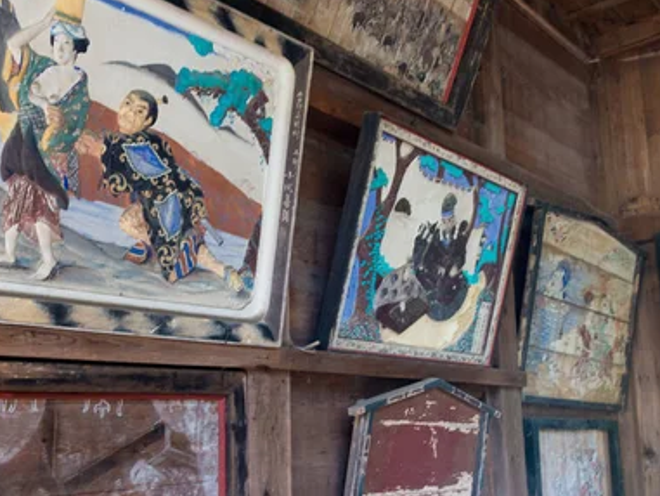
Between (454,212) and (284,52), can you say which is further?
(454,212)

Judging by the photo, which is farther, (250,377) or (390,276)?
(390,276)

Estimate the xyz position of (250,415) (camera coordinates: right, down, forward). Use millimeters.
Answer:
(-224, 470, 2090)

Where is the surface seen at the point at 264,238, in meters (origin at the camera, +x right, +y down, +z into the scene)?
(-0.19, -0.03, 2.11)

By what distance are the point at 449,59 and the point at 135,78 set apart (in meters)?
1.50

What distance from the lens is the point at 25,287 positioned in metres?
1.57

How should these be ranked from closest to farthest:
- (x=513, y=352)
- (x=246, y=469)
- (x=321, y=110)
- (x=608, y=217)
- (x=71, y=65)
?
(x=71, y=65) < (x=246, y=469) < (x=321, y=110) < (x=513, y=352) < (x=608, y=217)

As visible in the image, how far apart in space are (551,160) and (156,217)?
2644 millimetres

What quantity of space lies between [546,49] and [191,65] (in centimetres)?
272

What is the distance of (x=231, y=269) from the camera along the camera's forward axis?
2022mm

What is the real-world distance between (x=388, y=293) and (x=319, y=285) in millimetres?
234

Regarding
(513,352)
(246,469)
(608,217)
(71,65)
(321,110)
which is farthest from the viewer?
(608,217)

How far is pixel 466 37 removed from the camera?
297cm

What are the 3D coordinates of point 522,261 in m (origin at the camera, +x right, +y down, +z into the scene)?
(0.87, 0.06, 3.46)

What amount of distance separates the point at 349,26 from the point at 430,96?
52cm

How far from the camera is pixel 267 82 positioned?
213 cm

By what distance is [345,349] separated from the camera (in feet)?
7.85

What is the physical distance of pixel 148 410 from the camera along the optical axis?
6.14ft

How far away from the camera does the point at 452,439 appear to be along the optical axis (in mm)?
2734

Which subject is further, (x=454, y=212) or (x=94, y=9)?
(x=454, y=212)

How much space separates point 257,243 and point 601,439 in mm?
2588

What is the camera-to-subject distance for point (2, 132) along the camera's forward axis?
1562mm

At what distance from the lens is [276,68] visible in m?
2.15
